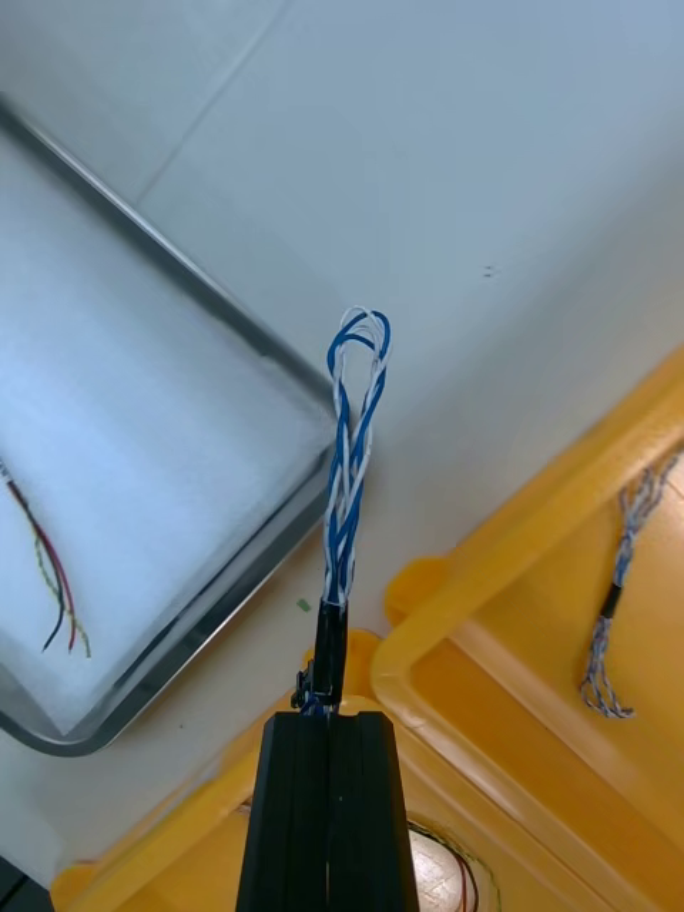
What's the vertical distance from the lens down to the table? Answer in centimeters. Approximately 26.9 cm
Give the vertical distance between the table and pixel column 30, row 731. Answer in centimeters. Approximately 2.1 cm
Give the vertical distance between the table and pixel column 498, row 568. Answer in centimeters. Approximately 6.4 cm
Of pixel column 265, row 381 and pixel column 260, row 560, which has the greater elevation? Pixel column 260, row 560
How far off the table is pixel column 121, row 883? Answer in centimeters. Approximately 5.6 cm
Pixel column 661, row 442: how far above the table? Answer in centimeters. Approximately 6.7 cm
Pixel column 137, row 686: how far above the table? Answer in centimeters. Approximately 2.1 cm
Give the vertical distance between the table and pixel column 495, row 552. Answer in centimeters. Approximately 6.4 cm
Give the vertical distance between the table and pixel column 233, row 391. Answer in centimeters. Approximately 0.0 cm
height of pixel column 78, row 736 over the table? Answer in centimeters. Approximately 2.0 cm
